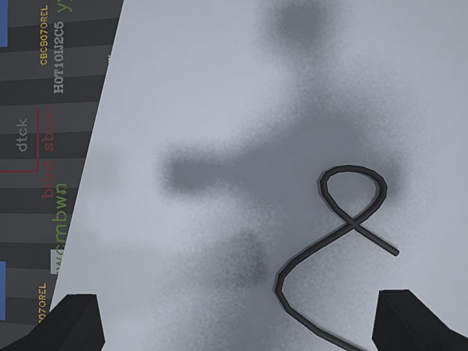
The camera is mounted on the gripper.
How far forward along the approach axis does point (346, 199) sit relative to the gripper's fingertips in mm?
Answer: approximately 98 millimetres
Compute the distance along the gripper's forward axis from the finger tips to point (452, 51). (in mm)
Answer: approximately 120 millimetres
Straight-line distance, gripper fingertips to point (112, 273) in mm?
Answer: approximately 149 millimetres
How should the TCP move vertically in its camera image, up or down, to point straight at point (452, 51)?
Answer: up
